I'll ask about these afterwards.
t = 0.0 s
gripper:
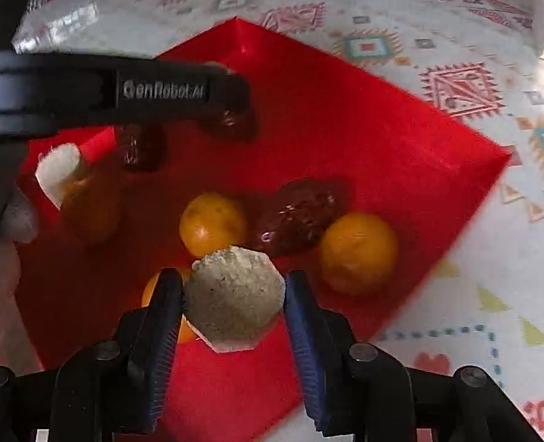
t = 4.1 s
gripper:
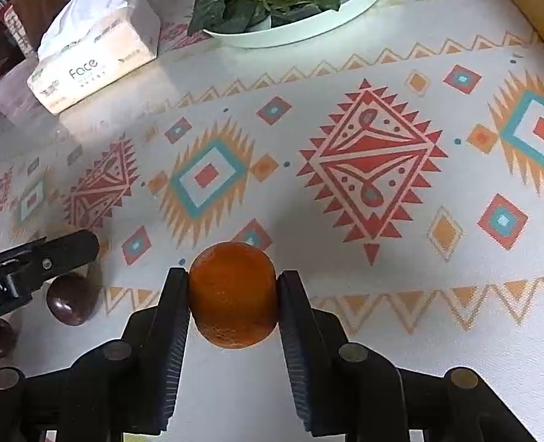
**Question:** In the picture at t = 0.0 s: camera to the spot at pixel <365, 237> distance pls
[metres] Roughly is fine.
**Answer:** About 0.15 metres

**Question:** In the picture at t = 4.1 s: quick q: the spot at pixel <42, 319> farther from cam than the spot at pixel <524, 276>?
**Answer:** Yep

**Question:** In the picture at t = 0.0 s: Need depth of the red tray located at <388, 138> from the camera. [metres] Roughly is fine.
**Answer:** About 0.22 metres

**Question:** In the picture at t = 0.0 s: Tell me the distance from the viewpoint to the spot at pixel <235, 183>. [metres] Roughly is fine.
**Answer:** About 0.21 metres

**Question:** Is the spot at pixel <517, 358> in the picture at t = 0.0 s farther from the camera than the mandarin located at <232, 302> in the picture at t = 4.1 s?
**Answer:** Yep

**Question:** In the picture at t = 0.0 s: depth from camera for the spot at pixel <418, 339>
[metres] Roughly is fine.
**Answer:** About 0.16 metres

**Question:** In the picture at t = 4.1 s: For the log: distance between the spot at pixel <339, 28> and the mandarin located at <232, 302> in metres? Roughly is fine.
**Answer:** About 0.22 metres

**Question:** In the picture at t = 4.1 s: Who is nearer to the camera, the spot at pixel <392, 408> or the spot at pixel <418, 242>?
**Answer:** The spot at pixel <392, 408>

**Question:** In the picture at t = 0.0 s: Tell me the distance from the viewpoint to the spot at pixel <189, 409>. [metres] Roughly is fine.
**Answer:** About 0.14 metres

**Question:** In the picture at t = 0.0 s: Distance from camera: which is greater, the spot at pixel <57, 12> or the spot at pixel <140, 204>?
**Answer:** The spot at pixel <57, 12>

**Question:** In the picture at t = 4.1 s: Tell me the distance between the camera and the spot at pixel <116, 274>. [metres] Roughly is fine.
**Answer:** About 0.19 metres

